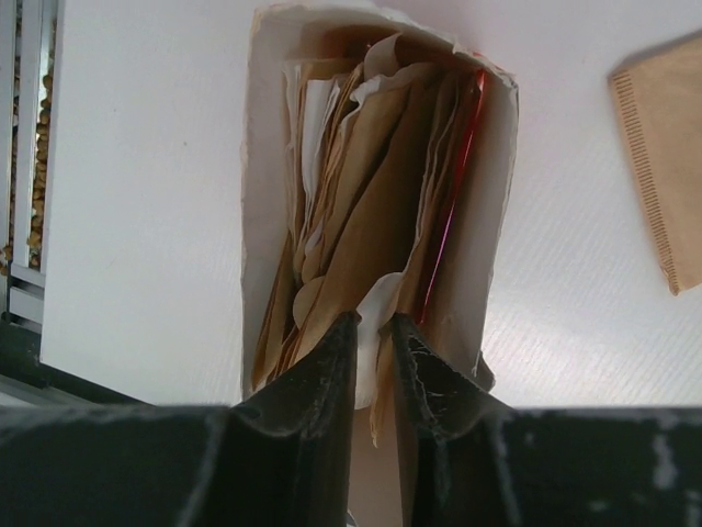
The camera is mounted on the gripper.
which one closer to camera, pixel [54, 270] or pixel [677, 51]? pixel [677, 51]
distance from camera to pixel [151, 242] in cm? approx. 27.0 cm
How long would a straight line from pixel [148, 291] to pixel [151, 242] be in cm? approx. 3.2 cm
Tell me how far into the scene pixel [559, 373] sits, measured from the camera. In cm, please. approx. 25.6 cm
